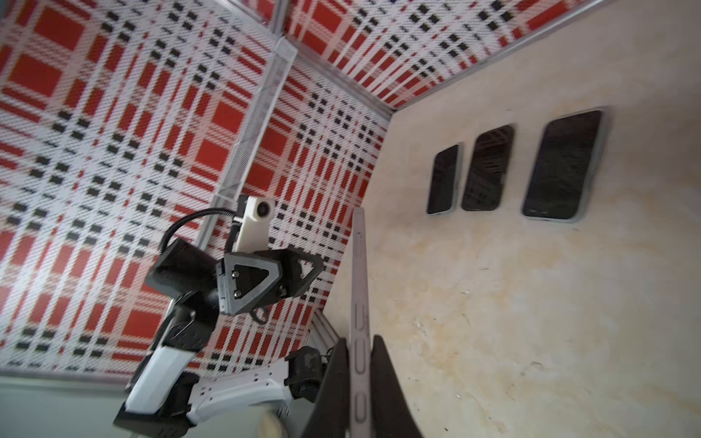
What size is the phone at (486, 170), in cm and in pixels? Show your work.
Physical span: about 15.1 cm
Edges: (478, 210), (496, 128)
Span in the image = sqrt((496 - 478)^2 + (210 - 128)^2) = 84 px
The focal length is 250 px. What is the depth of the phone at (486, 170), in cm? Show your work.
Depth = focal length * physical span / span in the image = 250 * 15.1 / 84 = 44.9 cm
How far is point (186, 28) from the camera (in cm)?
67.1
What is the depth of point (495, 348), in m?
0.342
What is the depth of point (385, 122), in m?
0.961
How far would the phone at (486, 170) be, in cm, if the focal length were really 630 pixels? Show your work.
Depth = focal length * physical span / span in the image = 630 * 15.1 / 84 = 113.2 cm
